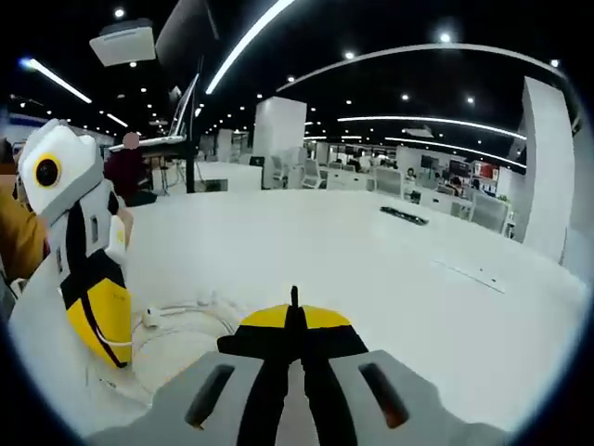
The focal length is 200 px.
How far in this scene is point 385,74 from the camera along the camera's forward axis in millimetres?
2575

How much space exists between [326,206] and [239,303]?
0.42 m

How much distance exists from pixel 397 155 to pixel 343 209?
5.41 m

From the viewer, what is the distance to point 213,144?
4927 millimetres

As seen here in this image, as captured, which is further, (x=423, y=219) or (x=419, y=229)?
(x=423, y=219)

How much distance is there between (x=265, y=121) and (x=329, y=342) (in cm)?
509.5

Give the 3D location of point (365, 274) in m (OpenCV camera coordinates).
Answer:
(0.082, 0.062, 0.215)

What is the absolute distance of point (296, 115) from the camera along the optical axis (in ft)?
14.73

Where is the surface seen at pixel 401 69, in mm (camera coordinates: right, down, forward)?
(1805, -2597, 2220)

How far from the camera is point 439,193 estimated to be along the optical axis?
1.88 metres

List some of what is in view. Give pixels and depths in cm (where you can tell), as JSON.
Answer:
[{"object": "wire", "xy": [191, 309]}, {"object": "table", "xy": [390, 269], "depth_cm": 22.7}, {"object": "earbud", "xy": [151, 318], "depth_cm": 11.1}]

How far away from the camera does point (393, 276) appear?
21.2cm

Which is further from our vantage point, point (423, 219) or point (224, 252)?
point (423, 219)

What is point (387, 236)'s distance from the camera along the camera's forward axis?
34.7cm

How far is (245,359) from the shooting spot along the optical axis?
0.183 feet

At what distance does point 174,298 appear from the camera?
5.55 inches

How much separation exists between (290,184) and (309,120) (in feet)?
8.38

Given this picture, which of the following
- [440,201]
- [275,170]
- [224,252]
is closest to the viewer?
[224,252]
